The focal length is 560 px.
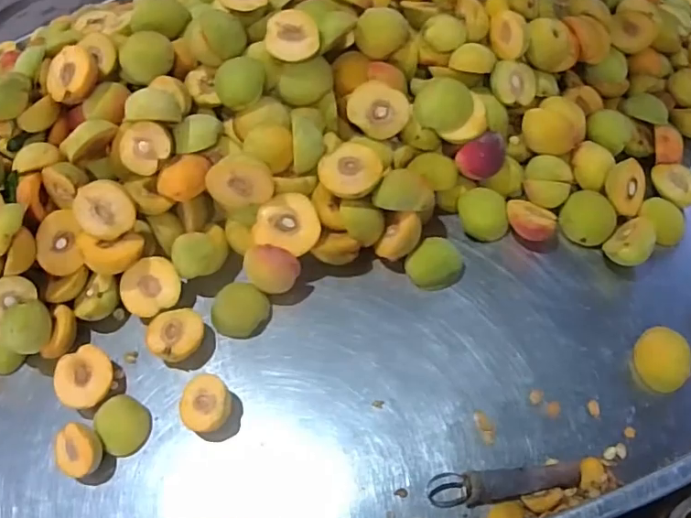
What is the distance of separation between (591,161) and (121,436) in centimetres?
62.3

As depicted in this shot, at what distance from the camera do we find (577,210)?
0.618 meters

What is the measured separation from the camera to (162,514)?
1.580 feet

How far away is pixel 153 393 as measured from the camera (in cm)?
55.9

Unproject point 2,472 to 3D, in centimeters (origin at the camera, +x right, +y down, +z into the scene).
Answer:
(-38.1, 22.9, 50.9)

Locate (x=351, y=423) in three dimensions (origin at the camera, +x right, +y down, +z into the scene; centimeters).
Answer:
(0.7, 15.7, 52.4)

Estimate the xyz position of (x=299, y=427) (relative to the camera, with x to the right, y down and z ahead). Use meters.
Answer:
(-0.043, 0.162, 0.526)

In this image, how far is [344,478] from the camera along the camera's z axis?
497 millimetres

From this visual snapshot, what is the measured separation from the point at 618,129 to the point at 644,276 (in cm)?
19.7

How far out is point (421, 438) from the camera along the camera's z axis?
513 millimetres

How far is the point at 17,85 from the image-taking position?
540 millimetres

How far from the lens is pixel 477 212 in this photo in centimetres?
61.5

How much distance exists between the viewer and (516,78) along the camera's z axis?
63.9 centimetres

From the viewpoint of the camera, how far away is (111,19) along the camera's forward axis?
0.718 meters
